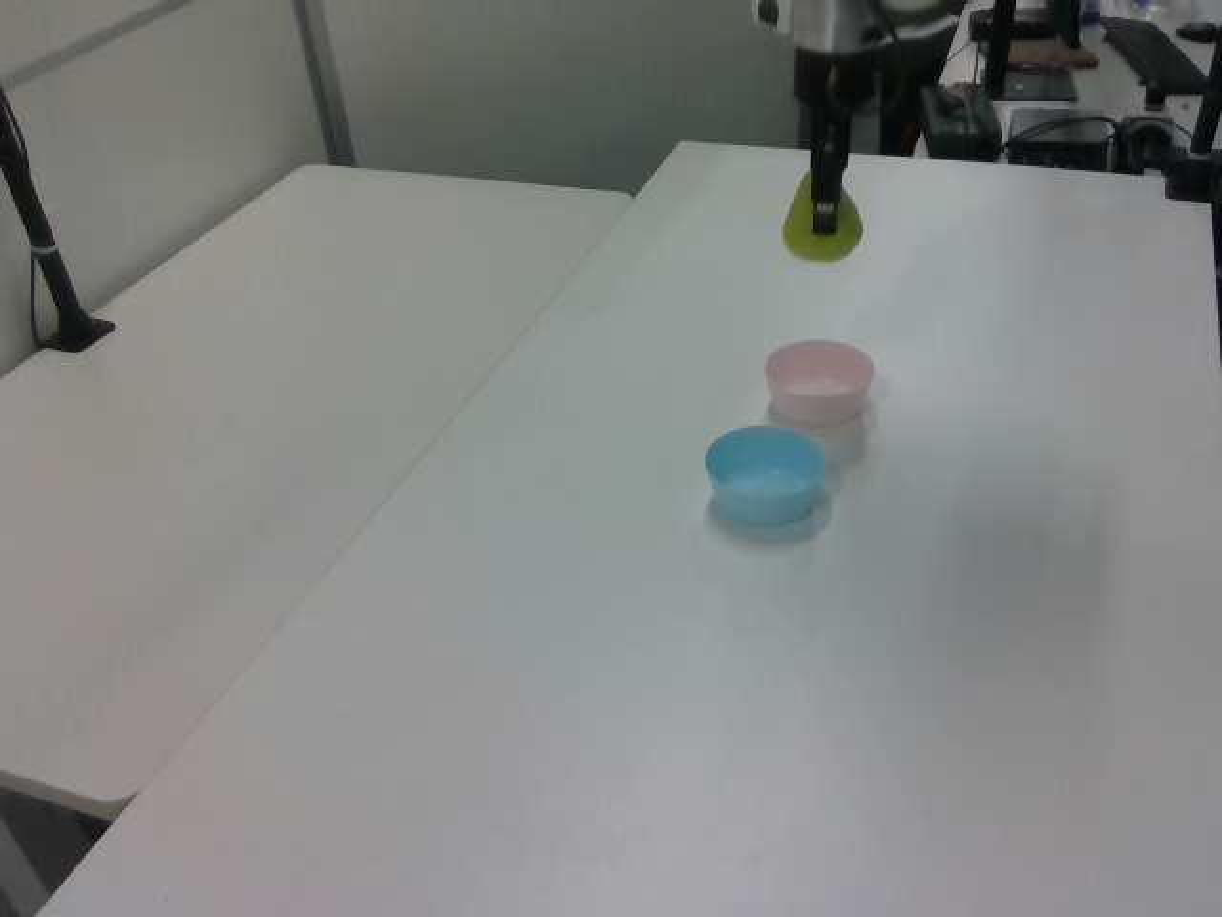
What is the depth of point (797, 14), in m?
1.018
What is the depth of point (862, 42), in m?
1.009
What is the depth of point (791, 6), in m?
1.027
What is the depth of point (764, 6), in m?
1.065
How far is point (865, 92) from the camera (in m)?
1.049
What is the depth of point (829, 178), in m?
1.065
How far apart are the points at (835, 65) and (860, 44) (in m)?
0.042
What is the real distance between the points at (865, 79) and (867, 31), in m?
0.048
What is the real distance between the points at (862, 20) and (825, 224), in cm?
19.4
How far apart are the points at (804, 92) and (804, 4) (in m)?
0.080
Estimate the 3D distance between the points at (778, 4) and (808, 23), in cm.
5.3
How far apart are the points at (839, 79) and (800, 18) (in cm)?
6.3
